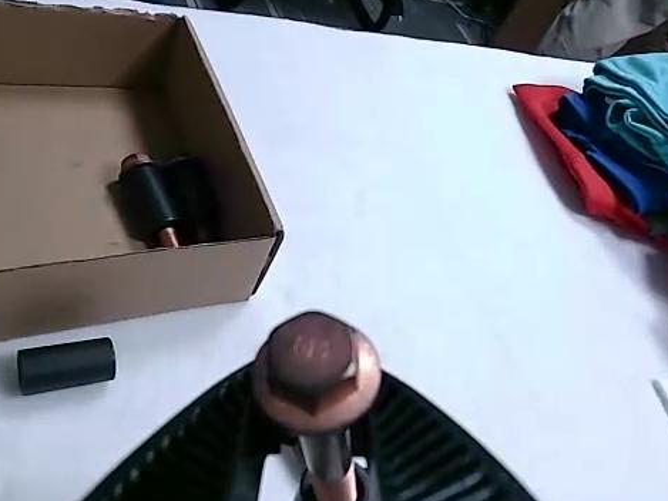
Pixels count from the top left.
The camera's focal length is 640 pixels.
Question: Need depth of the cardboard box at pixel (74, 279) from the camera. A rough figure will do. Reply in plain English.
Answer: About 252 mm.

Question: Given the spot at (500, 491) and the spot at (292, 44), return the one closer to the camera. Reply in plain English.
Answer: The spot at (500, 491) is closest.

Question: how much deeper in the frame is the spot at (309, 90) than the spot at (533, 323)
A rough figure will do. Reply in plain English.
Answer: It's 62 mm farther away.

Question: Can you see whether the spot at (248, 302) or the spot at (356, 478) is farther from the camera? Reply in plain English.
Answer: It's the spot at (248, 302).

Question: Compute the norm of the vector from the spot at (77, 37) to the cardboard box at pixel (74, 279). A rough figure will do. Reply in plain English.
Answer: The distance is about 155 mm.

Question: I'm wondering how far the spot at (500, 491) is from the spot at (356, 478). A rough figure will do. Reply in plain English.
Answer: It comes to 62 mm.

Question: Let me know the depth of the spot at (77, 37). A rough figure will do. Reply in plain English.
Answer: It's roughly 342 mm from the lens.

